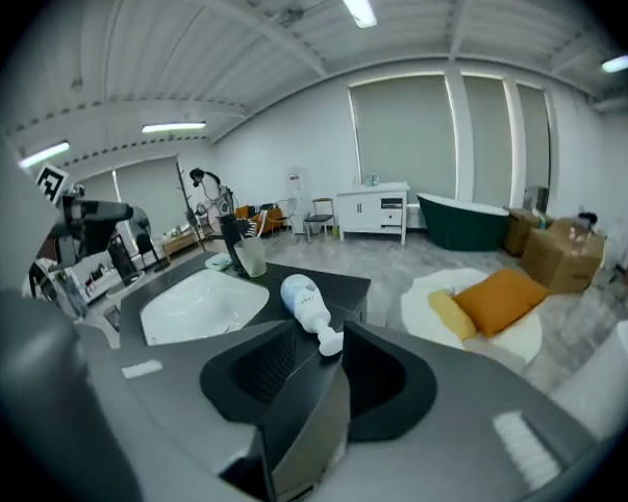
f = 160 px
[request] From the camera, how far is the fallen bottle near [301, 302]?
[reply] 0.25m
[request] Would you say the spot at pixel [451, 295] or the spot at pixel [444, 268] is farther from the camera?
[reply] The spot at pixel [444, 268]
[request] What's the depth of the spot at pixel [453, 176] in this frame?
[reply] 1.70m
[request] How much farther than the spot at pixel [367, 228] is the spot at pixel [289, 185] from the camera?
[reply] 0.63m
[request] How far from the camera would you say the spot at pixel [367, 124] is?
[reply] 1.96m
